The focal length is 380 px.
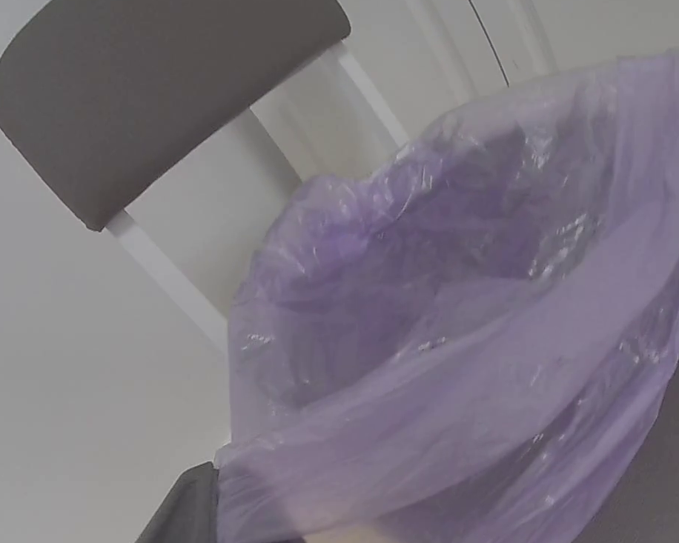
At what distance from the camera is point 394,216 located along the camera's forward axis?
31.8cm

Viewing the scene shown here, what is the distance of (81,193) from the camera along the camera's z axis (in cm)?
26.7

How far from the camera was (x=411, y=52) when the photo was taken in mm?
536

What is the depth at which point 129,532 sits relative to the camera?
49.5cm

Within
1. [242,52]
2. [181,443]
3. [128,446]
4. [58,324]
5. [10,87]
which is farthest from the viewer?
[181,443]

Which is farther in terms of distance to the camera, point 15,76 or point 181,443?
point 181,443

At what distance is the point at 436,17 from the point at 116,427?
2.595 feet

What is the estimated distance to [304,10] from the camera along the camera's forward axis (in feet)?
1.263

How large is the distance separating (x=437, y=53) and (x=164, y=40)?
1.294 feet

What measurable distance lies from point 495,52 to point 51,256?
0.735m

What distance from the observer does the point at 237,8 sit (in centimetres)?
33.6

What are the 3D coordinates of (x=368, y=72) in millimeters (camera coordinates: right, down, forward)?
(57, -305, 570)

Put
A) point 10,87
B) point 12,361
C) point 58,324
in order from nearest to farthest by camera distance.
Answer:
1. point 10,87
2. point 12,361
3. point 58,324

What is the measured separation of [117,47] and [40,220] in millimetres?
359

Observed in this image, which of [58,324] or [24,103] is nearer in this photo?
[24,103]

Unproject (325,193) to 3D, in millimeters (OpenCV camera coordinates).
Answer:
(-10, -61, 304)

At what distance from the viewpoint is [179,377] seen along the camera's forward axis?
65.4cm

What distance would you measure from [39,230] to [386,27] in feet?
2.000

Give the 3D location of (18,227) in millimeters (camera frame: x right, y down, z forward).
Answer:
(-472, -71, 437)

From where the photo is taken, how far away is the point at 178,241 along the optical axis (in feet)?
2.350

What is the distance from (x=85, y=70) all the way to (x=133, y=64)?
0.144 feet

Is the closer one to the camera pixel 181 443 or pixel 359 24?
pixel 359 24

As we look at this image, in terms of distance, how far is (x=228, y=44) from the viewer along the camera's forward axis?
332mm
